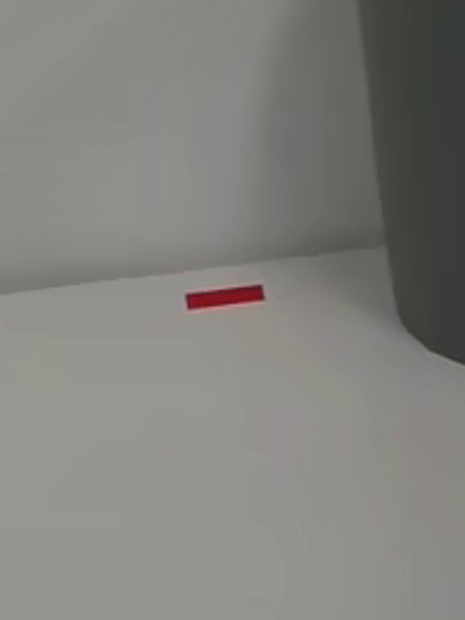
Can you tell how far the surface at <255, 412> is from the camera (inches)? 17.8
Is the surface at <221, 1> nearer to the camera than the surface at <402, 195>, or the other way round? surface at <402, 195>
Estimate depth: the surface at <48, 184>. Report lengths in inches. 22.3
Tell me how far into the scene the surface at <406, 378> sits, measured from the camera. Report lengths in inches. 18.2
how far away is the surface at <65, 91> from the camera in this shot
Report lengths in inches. 21.2
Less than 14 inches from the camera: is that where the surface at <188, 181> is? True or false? False.
